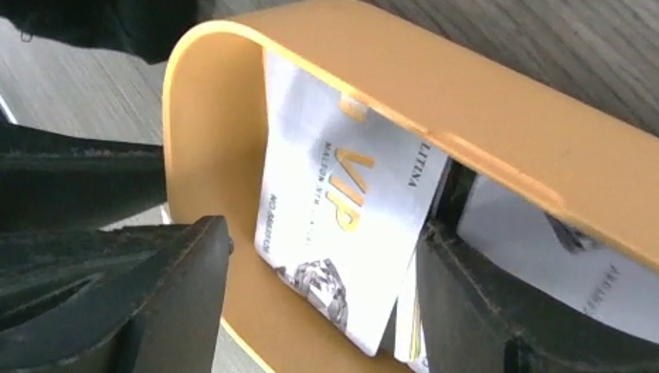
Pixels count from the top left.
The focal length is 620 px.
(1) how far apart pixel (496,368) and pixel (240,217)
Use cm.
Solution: 12.9 centimetres
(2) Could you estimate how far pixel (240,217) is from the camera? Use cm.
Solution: 19.4 centimetres
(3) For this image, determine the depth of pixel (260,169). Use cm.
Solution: 19.0 centimetres
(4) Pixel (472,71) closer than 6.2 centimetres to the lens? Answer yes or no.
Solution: No
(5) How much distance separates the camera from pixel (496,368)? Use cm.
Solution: 7.5 centimetres
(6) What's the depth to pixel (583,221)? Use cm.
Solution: 9.1 centimetres
